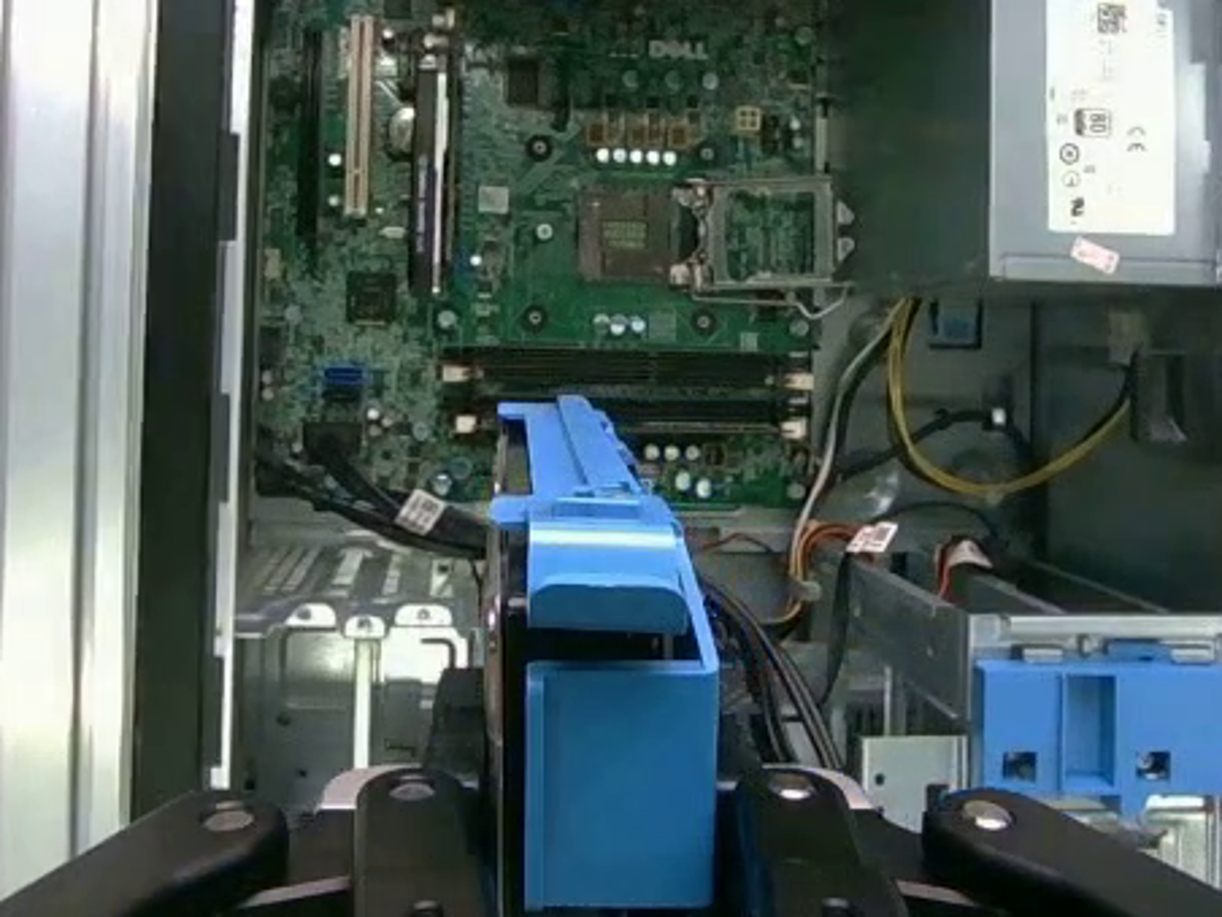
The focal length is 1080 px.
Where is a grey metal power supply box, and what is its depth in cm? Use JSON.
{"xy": [1034, 74], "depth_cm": 34.3}
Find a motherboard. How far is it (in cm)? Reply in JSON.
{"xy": [533, 196], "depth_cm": 47.4}
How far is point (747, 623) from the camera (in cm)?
41.6
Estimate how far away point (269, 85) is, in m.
0.47
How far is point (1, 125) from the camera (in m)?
0.48
